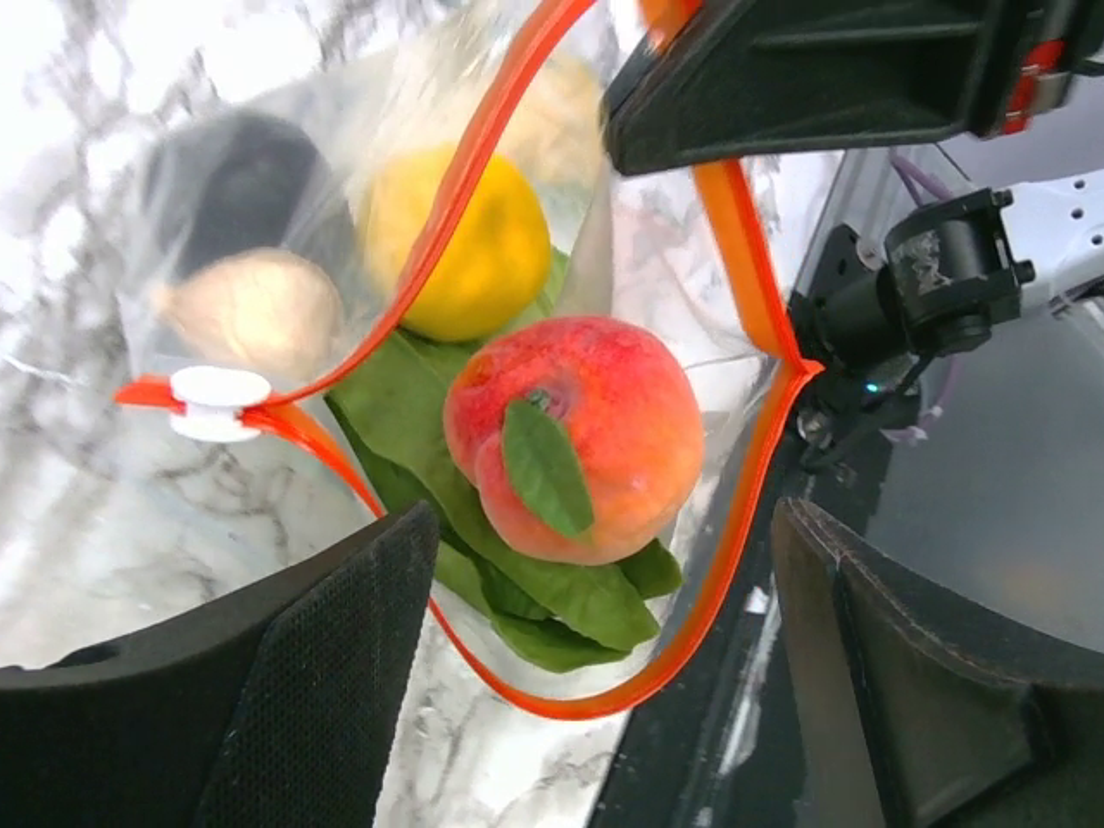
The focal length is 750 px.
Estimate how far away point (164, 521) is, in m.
0.296
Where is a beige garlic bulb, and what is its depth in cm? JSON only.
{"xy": [254, 311], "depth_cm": 21.2}
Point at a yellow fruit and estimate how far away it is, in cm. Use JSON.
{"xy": [489, 276], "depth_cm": 26.3}
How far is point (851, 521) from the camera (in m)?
0.515
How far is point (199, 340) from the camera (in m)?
0.212
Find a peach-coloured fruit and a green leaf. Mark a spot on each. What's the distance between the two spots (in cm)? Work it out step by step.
Peach-coloured fruit: pixel (599, 366), depth ≈ 19.4 cm
Green leaf: pixel (544, 470), depth ≈ 18.2 cm
Difference in the image plane ≈ 2.9 cm
Depth difference = 19.4 − 18.2 = 1.2 cm
Straight-line distance = √(difference in the image plane² + depth difference²) = √(2.9² + 1.2²) = 3.1 cm
